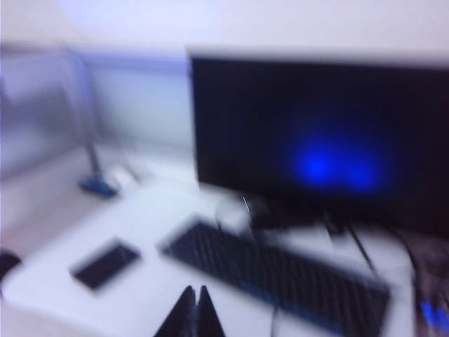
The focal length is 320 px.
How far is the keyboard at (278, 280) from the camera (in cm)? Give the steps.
Real span ≈ 42.2 cm
Edges: (168, 244), (384, 315)
Apparent span = √((384 - 168)² + (315 - 244)²) = 227 px
Depth = focal length · real span / apparent span = 320 · 42.2 / 227 = 59.5 cm
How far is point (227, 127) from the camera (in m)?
0.67
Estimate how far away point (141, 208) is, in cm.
84.2
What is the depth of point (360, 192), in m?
0.59
